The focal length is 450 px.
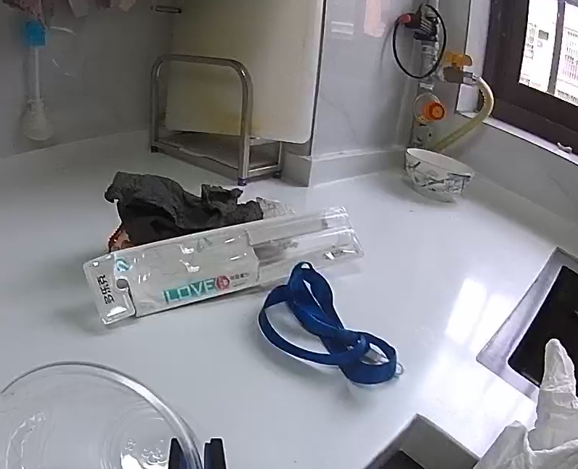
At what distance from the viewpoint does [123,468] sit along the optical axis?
139 mm

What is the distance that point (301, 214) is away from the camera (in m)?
0.395

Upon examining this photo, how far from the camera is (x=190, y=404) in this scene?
0.796 feet

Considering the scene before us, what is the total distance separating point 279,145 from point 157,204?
0.322 meters

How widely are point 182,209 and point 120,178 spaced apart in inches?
2.30

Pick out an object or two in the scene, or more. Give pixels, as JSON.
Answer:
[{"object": "clear plastic cup", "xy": [80, 456]}]

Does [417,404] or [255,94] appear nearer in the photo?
[417,404]

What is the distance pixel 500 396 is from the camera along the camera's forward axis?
297mm

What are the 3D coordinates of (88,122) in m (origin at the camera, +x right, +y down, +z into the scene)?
(-0.294, -0.185, 0.625)

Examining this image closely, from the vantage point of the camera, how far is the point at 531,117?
0.784 m

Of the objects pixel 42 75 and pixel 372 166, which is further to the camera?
pixel 372 166

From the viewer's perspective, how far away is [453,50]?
2.429 feet

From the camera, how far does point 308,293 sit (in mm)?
335

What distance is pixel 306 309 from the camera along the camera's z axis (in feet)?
1.085

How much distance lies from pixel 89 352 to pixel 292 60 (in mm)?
414

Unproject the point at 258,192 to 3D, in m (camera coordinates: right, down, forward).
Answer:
(-0.038, -0.056, 0.589)

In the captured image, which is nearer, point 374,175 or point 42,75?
point 42,75

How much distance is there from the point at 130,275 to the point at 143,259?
0.052ft
